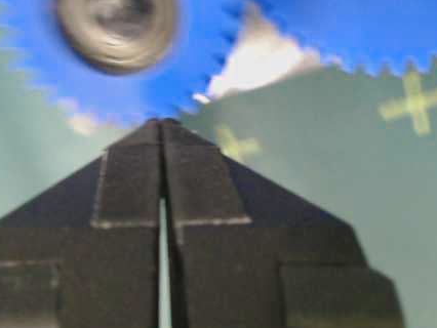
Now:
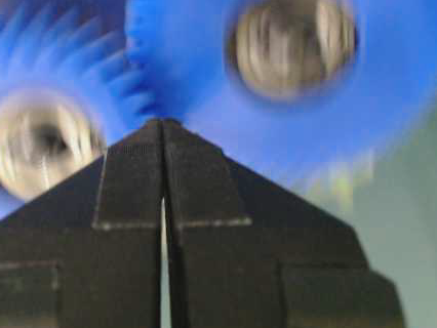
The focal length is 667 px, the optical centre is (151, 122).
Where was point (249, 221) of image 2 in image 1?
on the gripper
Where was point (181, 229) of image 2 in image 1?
on the gripper
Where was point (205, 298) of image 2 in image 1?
on the gripper
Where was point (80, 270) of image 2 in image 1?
on the gripper
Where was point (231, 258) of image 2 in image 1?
on the gripper
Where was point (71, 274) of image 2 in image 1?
on the gripper
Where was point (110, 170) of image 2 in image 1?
on the gripper
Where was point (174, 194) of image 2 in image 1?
on the gripper
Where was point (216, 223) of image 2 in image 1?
on the gripper
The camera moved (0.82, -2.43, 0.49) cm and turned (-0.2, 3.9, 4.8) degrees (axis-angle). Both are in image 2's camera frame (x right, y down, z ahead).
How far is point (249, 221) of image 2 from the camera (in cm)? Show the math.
Same point in image 1: it moves with the camera, so can't triangulate
Estimated depth ≈ 9.4 cm
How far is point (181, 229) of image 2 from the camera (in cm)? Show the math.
Same point in image 1: it moves with the camera, so can't triangulate
Estimated depth ≈ 9.6 cm
